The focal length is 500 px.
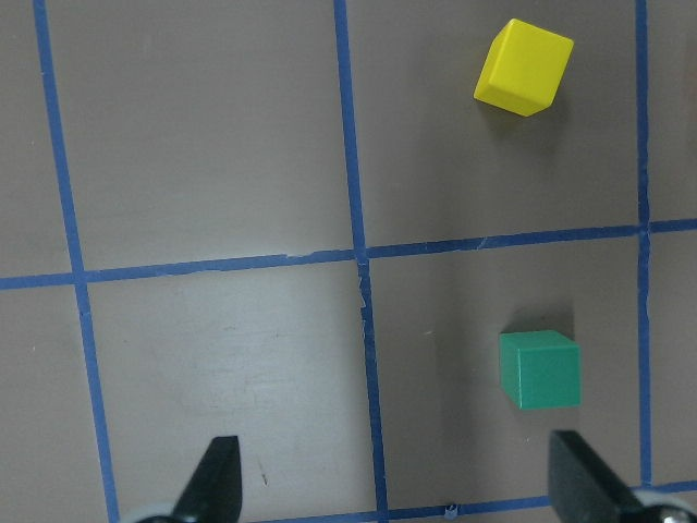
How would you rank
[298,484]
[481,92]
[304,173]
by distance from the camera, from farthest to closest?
1. [298,484]
2. [304,173]
3. [481,92]

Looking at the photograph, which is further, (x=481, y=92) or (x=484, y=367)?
(x=484, y=367)

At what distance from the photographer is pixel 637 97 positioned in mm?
417

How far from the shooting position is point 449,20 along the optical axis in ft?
1.336

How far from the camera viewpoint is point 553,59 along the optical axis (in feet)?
1.191

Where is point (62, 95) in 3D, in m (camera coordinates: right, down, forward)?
(-0.234, -0.136, 0.409)

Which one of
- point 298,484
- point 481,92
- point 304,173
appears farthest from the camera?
point 298,484

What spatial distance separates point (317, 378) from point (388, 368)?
62 mm

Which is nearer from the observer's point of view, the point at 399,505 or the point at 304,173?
the point at 304,173

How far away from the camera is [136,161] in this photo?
41.6 cm

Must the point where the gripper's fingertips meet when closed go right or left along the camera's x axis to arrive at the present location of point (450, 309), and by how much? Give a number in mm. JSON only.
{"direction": "right", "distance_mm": 73}

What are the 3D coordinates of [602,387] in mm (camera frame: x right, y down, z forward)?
(222, 109, 446)

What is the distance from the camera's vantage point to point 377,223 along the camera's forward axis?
0.425 meters

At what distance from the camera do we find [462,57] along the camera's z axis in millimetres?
411

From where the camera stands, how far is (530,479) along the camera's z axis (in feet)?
1.493

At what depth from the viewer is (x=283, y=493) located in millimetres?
453

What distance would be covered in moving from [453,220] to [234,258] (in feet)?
0.616

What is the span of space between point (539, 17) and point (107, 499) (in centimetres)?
55.4

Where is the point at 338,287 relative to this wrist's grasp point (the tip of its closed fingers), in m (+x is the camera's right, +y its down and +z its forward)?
(-0.024, -0.037, 0.271)

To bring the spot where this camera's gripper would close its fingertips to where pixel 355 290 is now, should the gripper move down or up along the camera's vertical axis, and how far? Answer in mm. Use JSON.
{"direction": "up", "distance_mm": 35}

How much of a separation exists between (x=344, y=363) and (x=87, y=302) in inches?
8.86

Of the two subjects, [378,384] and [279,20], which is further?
[378,384]

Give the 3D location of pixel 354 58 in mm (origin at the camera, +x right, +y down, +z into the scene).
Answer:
(2, -166, 409)

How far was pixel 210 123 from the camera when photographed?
16.27 inches

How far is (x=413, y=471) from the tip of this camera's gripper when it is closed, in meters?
0.322

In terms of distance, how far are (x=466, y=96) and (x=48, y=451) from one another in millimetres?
473

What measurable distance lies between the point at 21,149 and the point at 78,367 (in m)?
0.188
